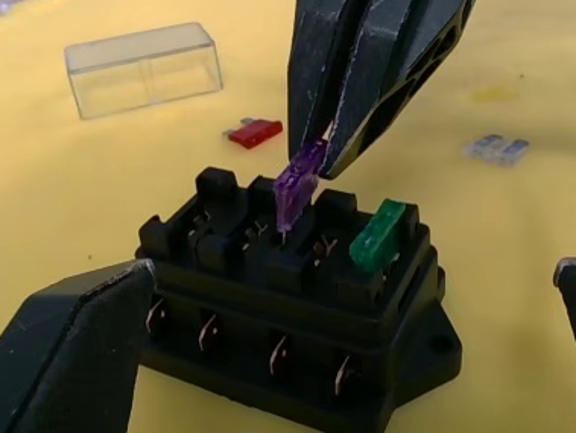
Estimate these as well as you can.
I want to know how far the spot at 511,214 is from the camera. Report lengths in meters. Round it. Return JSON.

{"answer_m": 0.18}

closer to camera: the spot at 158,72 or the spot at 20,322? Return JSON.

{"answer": "spot at 20,322"}

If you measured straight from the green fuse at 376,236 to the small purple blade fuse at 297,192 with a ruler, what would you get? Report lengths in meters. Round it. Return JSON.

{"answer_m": 0.02}

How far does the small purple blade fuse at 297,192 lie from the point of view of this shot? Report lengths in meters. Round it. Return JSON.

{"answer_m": 0.13}

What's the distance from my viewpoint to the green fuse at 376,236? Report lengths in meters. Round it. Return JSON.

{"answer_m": 0.12}

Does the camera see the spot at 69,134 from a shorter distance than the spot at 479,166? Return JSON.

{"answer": false}

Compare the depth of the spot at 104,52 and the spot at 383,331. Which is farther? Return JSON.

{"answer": "spot at 104,52"}

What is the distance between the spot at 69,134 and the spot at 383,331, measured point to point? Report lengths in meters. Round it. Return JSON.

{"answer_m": 0.20}

